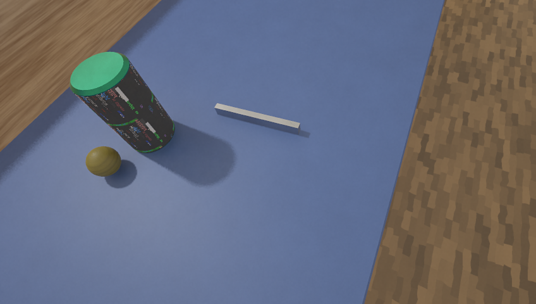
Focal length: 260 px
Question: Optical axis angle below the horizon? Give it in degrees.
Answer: 58

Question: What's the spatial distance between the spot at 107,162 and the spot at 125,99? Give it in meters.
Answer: 0.096

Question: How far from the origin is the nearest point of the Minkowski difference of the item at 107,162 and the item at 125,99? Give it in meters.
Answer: 0.017

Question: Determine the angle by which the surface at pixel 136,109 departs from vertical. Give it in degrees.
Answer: 0

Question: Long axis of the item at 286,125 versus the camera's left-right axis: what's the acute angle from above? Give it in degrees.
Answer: 22

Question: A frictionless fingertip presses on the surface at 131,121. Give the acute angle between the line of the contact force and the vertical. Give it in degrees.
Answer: 90

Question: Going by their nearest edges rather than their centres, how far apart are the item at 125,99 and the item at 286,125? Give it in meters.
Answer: 0.063

